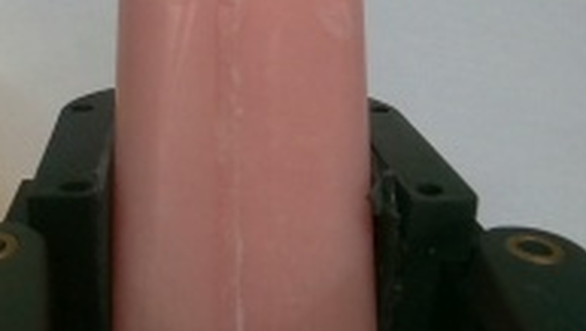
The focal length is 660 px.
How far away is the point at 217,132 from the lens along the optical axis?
8.1cm

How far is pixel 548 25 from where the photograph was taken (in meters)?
0.27

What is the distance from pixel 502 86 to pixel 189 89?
0.20 m

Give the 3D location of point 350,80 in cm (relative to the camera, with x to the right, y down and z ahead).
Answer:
(0.7, -1.1, 8.9)

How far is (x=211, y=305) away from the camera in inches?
3.04

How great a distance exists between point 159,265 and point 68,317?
14 mm

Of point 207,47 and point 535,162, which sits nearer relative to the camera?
point 207,47

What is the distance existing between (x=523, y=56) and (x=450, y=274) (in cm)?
19.6

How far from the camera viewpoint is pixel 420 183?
0.281ft

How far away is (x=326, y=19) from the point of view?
88 millimetres

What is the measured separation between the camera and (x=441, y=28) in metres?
0.26

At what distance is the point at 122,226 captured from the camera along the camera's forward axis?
0.271ft

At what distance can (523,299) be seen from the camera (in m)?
0.07

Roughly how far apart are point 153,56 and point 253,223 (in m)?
0.03

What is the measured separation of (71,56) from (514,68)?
0.16 meters

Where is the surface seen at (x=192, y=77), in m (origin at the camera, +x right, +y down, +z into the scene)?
(-0.013, -0.011, 0.082)

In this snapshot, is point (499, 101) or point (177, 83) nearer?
point (177, 83)

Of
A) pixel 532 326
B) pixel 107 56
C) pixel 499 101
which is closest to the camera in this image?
pixel 532 326

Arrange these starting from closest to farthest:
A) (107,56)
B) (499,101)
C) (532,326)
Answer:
(532,326)
(107,56)
(499,101)

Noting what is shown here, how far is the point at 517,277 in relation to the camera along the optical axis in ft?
0.25

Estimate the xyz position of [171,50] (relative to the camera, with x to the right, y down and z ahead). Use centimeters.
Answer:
(-1.6, -1.5, 8.3)

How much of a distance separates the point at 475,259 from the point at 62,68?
185 mm

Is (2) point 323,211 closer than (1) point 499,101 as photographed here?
Yes
